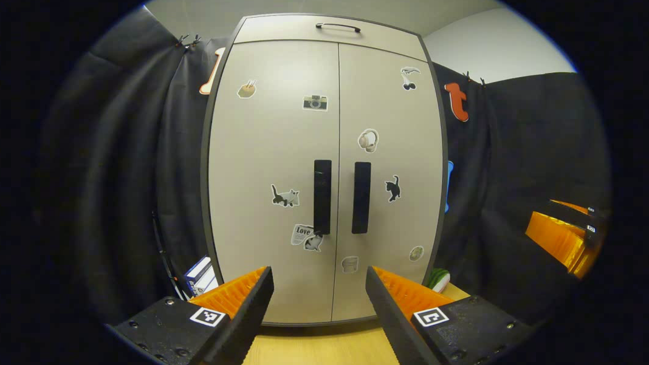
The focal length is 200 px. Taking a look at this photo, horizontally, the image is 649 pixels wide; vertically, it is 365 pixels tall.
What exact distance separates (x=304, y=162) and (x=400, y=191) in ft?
0.682

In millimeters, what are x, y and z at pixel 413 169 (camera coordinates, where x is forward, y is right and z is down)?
(384, 190, -33)

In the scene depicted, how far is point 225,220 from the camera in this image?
33.2 centimetres

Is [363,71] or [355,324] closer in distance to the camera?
[363,71]

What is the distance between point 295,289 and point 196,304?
0.349 meters

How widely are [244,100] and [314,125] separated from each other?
14.9 centimetres

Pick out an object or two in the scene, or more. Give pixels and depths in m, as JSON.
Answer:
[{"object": "small box", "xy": [199, 276], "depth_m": 0.405}]

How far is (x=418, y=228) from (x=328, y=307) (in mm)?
306

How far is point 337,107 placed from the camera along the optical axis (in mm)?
349

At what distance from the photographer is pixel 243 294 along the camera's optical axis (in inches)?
3.83

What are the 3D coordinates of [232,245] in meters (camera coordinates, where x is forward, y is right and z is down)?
(0.337, -0.183, 0.141)

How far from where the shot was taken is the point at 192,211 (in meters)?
0.656

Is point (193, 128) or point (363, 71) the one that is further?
point (193, 128)

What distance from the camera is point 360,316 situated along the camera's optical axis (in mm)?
401

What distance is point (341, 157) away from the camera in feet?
1.171

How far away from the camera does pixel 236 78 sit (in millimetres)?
312

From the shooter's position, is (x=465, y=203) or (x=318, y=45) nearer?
(x=318, y=45)

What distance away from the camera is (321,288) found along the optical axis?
0.373 m
